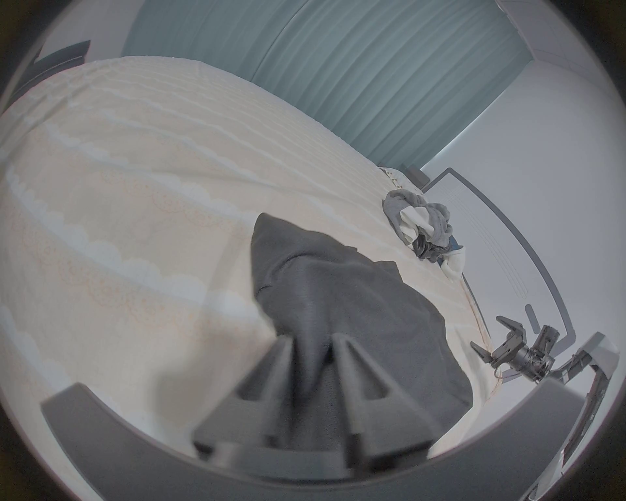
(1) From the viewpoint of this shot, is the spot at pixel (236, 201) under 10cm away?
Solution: nope
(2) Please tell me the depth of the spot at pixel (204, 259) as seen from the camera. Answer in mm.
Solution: approximately 100mm
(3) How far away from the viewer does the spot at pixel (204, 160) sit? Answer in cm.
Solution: approximately 14.8cm
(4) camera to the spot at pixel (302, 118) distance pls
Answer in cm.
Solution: approximately 67.1cm
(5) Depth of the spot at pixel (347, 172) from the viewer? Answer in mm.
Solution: approximately 459mm
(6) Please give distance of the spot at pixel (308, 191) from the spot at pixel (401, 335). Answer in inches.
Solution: approximately 8.4in
